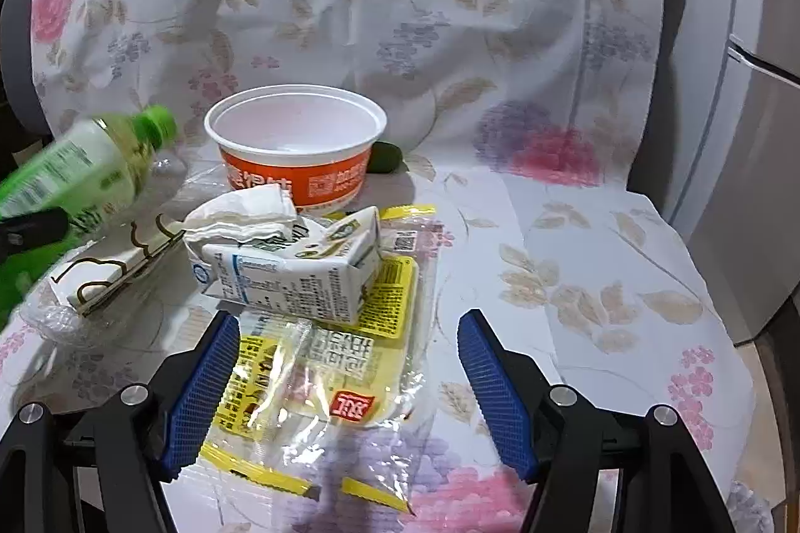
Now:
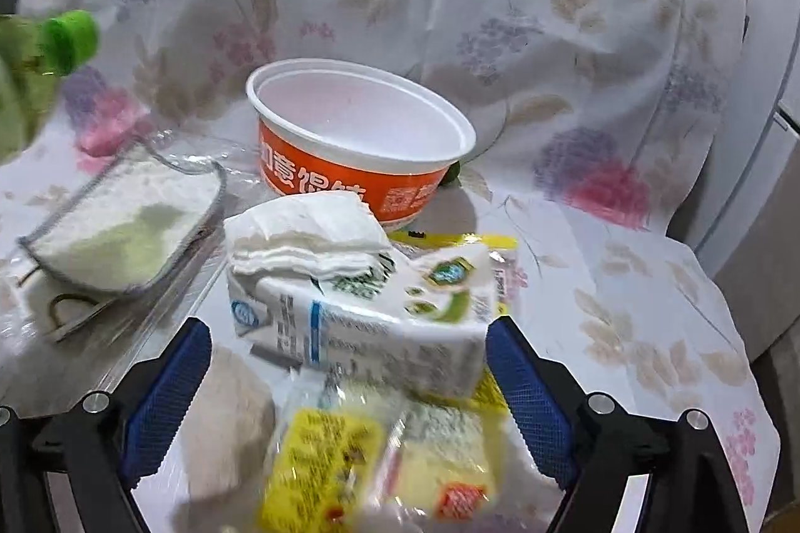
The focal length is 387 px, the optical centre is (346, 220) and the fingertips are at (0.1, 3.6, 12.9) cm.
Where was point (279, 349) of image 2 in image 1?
[227, 297]
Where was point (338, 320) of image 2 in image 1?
[248, 265]
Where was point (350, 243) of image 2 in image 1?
[264, 216]
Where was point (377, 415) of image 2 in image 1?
[286, 337]
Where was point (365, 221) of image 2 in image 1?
[278, 201]
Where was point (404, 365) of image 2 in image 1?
[296, 296]
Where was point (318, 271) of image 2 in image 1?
[241, 237]
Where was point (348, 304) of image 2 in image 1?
[258, 255]
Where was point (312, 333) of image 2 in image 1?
[237, 278]
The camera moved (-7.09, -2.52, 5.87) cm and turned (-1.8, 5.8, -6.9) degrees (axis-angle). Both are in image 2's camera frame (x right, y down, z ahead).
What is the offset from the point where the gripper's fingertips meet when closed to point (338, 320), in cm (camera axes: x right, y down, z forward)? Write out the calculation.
Match in image 1: (248, 265)
Lens distortion: small
Without the rotation = (248, 265) rotated by (1.8, -5.8, 6.9) degrees = (201, 239)
Disparity in x = 201 - 338 = -137 px
Pixels from centre = 201 - 346 = -145 px
Depth = (focal length · move right - pixels from centre · move ahead) / disparity = (387 · (-7.09) - (-145) · 5.87) / (-137) = (-2743.83 - (-851.15)) / (-137) = -1892.68 / (-137) = 13.8 cm
Right of the camera = (x - centre x) · depth / focal length = (338 - 346) · 13.8 / 387 = -0.3 cm
Down from the camera = (y - centre y) · depth / focal length = (320 - 220) · 13.8 / 387 = 3.6 cm
Offset = (right, down, depth) - fingertips = (-0.3, 3.6, 13.8) - (0.1, 3.6, 12.9) = (-0.4, 0.0, 0.9) cm
Between the fingers? maybe
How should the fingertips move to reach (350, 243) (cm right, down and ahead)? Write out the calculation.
Match in image 1: (264, 216)
Lens distortion: small
Without the rotation = (264, 216) rotated by (1.8, -5.8, 6.9) degrees = (224, 191)
Disparity in x = 224 - 350 = -126 px
Pixels from centre = 224 - 346 = -122 px
Depth = (focal length · move right - pixels from centre · move ahead) / disparity = (387 · (-7.09) - (-122) · 5.87) / (-126) = (-2743.83 - (-716.14)) / (-126) = -2027.69 / (-126) = 16.1 cm
Right of the camera = (x - centre x) · depth / focal length = (350 - 346) · 16.1 / 387 = 0.2 cm
Down from the camera = (y - centre y) · depth / focal length = (243 - 220) · 16.1 / 387 = 1.0 cm
Offset = (right, down, depth) - fingertips = (0.2, 1.0, 16.1) - (0.1, 3.6, 12.9) = (0.1, -2.6, 3.2) cm
Between the fingers? no
